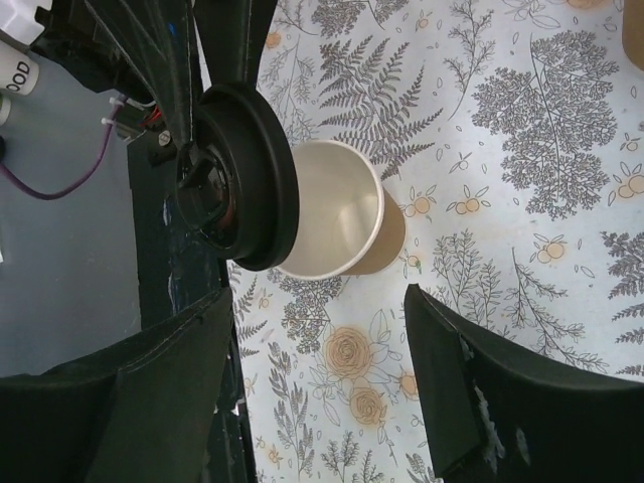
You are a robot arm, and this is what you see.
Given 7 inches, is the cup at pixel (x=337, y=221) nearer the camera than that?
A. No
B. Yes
A.

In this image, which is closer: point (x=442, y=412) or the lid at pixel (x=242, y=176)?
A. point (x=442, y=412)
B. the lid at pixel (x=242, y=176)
A.

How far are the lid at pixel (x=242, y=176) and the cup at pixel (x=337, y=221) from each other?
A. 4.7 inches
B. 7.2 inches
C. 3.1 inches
B.

